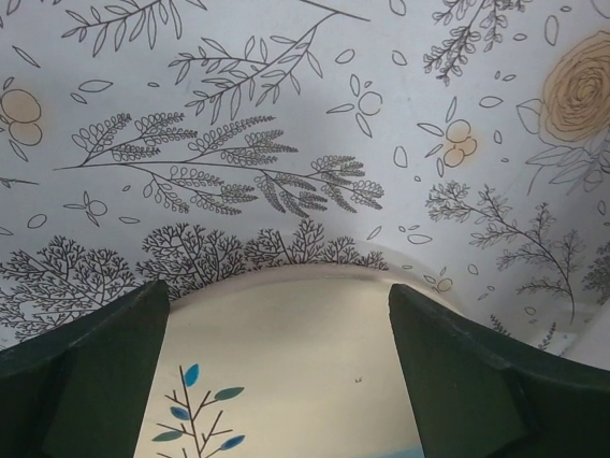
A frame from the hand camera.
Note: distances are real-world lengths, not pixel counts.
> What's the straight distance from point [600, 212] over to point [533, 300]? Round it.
5 centimetres
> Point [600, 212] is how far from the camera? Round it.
19 centimetres
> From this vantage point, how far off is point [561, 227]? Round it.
19 centimetres
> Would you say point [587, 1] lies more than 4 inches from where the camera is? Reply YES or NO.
YES
